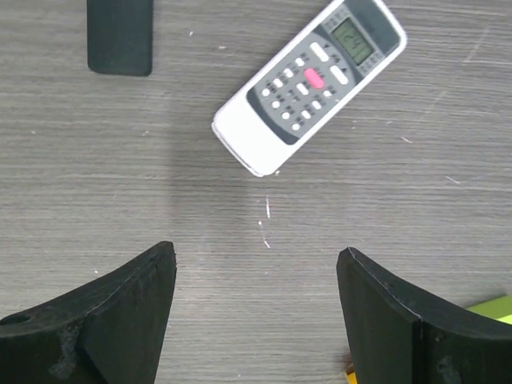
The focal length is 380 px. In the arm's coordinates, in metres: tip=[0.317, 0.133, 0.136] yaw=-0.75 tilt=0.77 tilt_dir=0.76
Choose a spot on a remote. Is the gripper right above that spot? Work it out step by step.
Remote: pixel (350, 43)
Going straight down, the gripper lands at: (248, 215)
Gap right in the image ≈ 0.065 m
Gap up in the image ≈ 0.114 m
Image right, in the arm's axes = (cos(yaw), sin(yaw)) = (cos(-0.75), sin(-0.75)) = (0.732, -0.682)
Image up, in the arm's axes = (-sin(yaw), cos(yaw)) = (0.682, 0.732)
Move = gap right × image right + gap up × image up = 0.065 × (0.732, -0.682) + 0.114 × (0.682, 0.732) = (0.125, 0.039) m
Target = tip + move = (0.317, 0.133) + (0.125, 0.039) = (0.442, 0.172) m
Length of the move = √(0.125² + 0.039²) = 0.131 m
Lined up (within 0.02 m)? 0.131 ≥ 0.02, so no
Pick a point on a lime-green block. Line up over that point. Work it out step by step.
Lime-green block: pixel (505, 309)
Going straight down, the gripper lands at: (248, 215)
Gap right in the image ≈ 0.193 m
Gap up in the image ≈ -0.071 m
Image right, in the arm's axes = (cos(yaw), sin(yaw)) = (cos(-0.75), sin(-0.75)) = (0.732, -0.682)
Image up, in the arm's axes = (-sin(yaw), cos(yaw)) = (0.682, 0.732)
Move = gap right × image right + gap up × image up = 0.193 × (0.732, -0.682) + (-0.071) × (0.682, 0.732) = (0.093, -0.184) m
Target = tip + move = (0.317, 0.133) + (0.093, -0.184) = (0.410, -0.051) m
Length of the move = √(0.093² + (-0.184)²) = 0.206 m
Lined up to begin with (within 0.02 m)? 0.206 ≥ 0.02, so no
